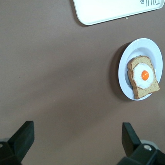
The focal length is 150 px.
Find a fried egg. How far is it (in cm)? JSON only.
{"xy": [143, 76], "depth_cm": 51.2}
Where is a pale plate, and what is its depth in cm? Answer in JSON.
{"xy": [123, 76], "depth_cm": 48.9}
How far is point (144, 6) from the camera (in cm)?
52.9
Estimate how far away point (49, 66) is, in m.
0.399
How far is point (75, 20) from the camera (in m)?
0.417
